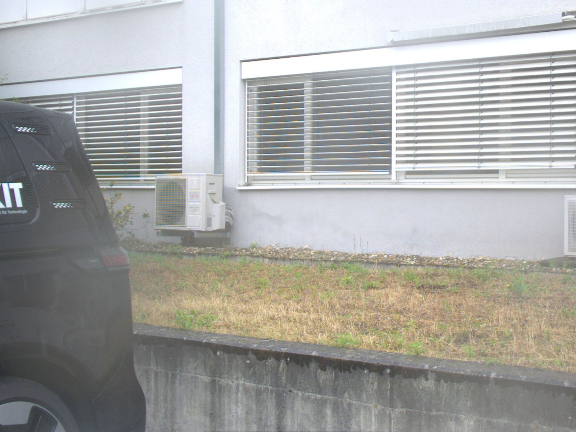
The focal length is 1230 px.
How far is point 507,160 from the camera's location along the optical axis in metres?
13.8

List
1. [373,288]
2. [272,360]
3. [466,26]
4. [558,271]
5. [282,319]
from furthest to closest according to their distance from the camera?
1. [466,26]
2. [558,271]
3. [373,288]
4. [282,319]
5. [272,360]

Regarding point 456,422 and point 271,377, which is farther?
point 271,377

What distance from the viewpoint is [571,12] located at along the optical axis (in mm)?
11077

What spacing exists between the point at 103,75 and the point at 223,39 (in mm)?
2132

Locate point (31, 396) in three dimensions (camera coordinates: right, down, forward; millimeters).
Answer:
(-1013, 707, 4864)

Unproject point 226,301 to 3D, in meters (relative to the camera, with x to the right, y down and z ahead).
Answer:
(-0.46, 0.63, 9.11)

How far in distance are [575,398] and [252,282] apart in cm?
585

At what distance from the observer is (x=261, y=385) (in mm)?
6144

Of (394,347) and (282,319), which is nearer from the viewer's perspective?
(394,347)

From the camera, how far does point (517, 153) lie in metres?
11.6

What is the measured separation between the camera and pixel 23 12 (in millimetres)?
17225

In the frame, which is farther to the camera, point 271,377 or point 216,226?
point 216,226

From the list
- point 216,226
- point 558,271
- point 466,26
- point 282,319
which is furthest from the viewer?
point 216,226

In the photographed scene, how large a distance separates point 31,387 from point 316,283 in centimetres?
526

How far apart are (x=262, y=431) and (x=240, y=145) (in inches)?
317

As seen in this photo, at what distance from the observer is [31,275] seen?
4865 mm

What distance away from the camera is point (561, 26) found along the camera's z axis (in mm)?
11135

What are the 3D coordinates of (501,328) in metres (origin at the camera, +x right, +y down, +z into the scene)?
(1.22, 0.64, 7.06)

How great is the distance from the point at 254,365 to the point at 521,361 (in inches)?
51.5

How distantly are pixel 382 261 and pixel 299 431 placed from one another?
19.9 ft

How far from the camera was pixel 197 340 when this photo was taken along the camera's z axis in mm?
6730

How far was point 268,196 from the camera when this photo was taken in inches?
540
